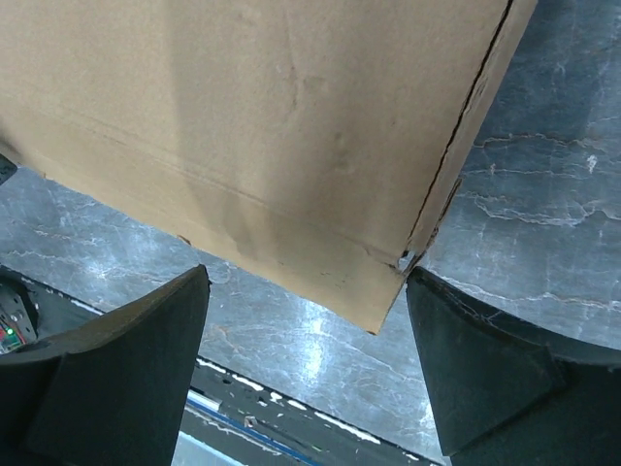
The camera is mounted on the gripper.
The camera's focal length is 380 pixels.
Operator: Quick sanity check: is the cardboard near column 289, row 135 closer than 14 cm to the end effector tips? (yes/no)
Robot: Yes
